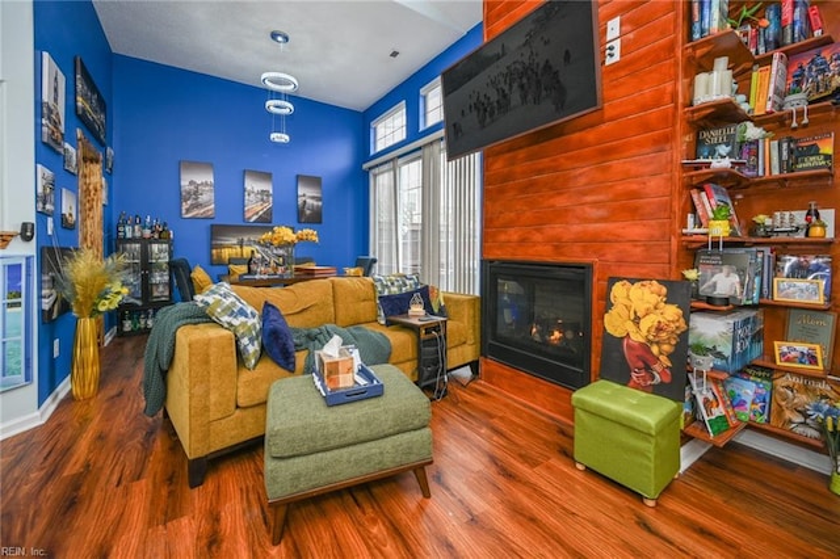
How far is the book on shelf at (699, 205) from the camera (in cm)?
193.6
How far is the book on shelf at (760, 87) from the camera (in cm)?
192.4
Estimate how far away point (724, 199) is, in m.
1.96
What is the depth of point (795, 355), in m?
1.90
